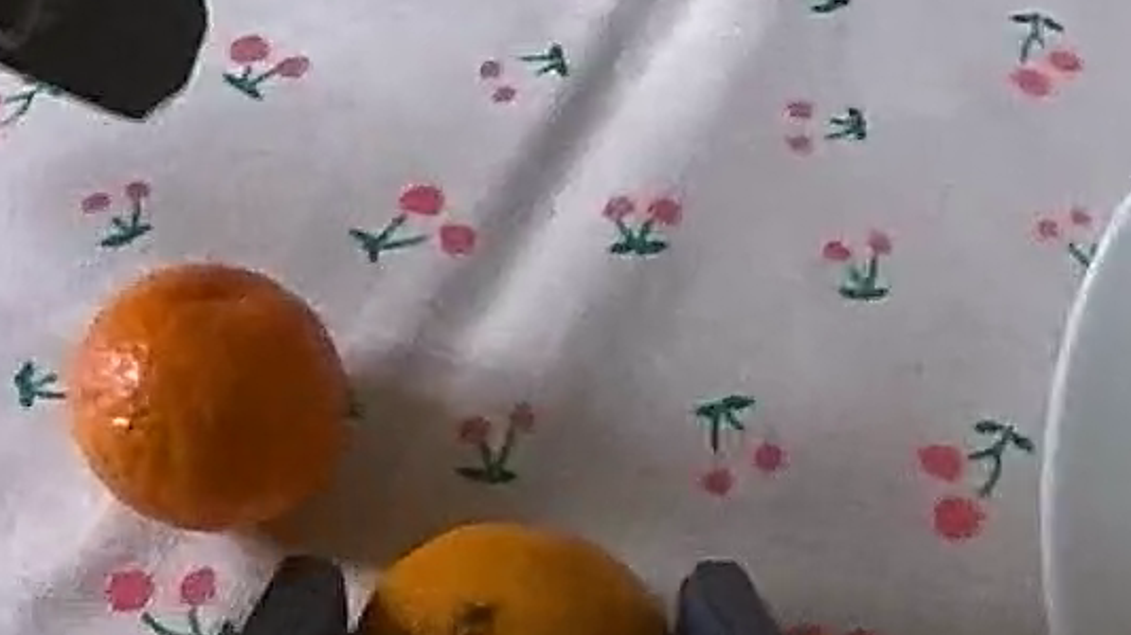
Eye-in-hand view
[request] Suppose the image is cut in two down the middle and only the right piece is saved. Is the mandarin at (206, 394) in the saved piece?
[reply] no
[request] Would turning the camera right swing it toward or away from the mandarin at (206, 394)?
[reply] away from
